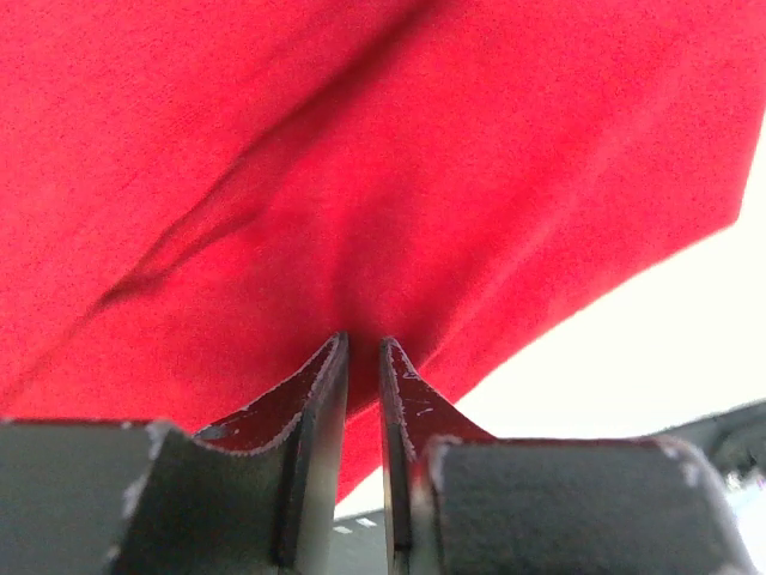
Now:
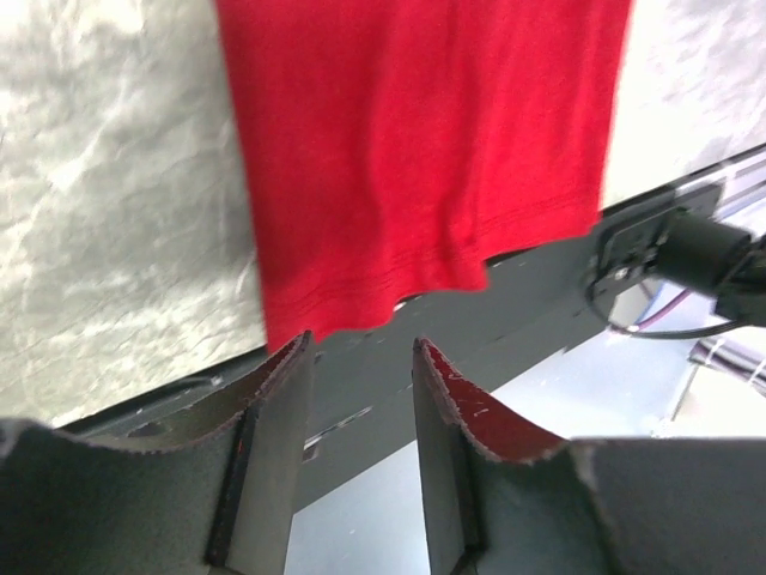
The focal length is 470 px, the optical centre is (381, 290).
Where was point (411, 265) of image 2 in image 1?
hidden
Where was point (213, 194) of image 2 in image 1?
hidden
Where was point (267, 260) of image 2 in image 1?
moved
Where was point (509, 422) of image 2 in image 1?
on the gripper
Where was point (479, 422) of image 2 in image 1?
on the gripper
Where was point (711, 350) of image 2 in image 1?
out of view
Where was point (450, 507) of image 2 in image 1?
on the gripper
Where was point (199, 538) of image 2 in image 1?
on the gripper
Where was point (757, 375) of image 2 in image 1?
out of view
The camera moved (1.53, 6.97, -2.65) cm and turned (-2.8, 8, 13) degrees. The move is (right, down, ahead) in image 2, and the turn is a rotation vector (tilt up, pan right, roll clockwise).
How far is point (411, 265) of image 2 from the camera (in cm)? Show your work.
In image 1: hidden, so can't triangulate
Depth: about 24.2 cm
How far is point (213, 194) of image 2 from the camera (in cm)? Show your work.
In image 1: hidden, so can't triangulate
Depth: about 17.6 cm
